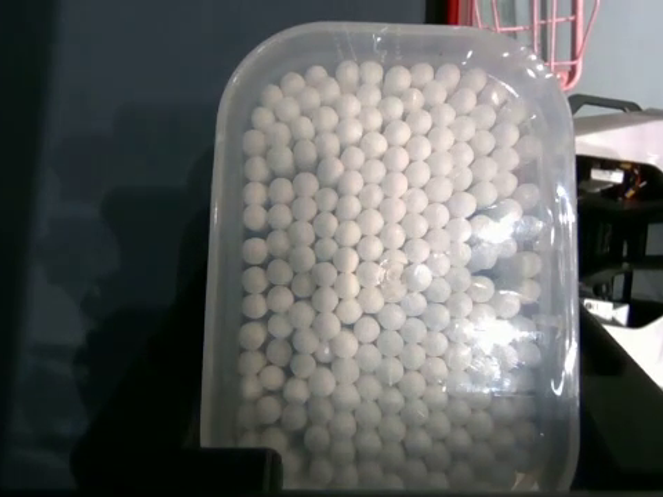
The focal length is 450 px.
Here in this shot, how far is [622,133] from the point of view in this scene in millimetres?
902

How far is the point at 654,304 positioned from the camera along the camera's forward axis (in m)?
0.93

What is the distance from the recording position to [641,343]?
34.25 inches

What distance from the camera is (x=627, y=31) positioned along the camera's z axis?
1089 mm

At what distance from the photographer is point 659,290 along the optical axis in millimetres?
950

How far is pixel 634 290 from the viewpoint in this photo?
0.95 metres

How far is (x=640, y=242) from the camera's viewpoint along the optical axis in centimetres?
86.9

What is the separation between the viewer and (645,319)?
896 millimetres

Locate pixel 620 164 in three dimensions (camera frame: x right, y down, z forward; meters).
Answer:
(0.584, -0.168, 0.930)

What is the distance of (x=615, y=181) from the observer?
3.080 feet

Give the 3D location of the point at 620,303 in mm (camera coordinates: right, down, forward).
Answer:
(587, 111, 929)
